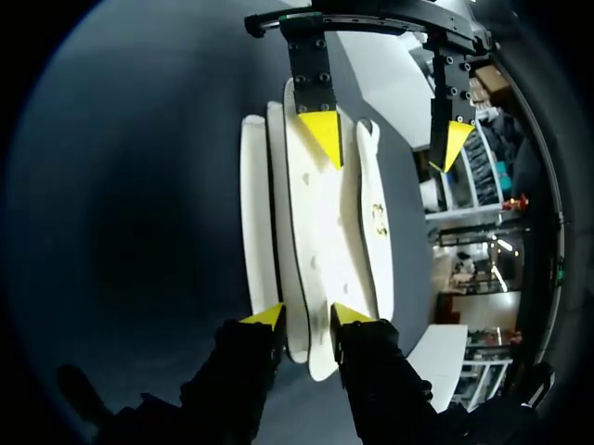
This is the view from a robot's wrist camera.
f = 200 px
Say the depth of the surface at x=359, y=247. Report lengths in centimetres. Somewhere near 14 cm.
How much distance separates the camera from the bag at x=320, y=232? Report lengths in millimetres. Roughly 120 mm from the viewpoint.
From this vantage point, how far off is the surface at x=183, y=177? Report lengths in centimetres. 11 cm from the camera.
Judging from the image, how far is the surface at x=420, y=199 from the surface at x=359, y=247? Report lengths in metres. About 0.48 m, straight-line.
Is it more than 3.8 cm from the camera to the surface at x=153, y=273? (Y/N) Y
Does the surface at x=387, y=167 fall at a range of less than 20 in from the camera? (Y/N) Y
